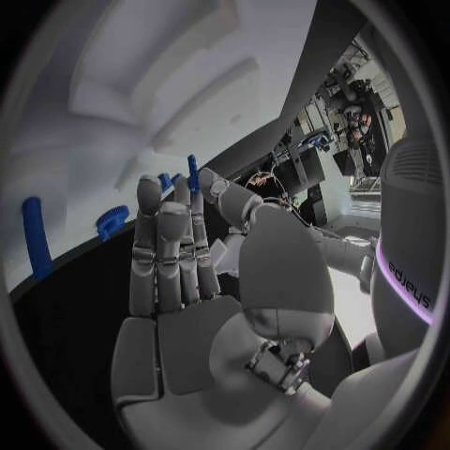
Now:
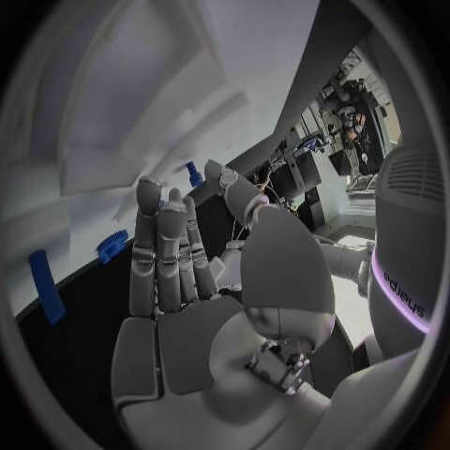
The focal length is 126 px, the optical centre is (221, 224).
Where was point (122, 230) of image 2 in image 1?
[123, 205]
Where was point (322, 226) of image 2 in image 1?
[324, 225]
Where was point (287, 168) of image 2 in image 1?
[291, 163]
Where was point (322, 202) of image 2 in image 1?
[325, 202]
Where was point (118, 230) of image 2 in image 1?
[119, 204]
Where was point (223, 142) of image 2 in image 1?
[232, 112]
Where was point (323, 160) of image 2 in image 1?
[328, 159]
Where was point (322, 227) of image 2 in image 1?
[323, 226]
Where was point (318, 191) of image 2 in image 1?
[321, 190]
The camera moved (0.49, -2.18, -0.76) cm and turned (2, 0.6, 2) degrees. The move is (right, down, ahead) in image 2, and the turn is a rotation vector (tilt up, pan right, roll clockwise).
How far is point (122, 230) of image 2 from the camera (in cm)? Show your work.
Same point in image 1: (123, 205)
Lens distortion: too large to triangulate
Depth ~ 17.9 cm
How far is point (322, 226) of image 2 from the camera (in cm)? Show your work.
Same point in image 1: (324, 225)
Lens distortion: too large to triangulate
Depth ~ 281.1 cm
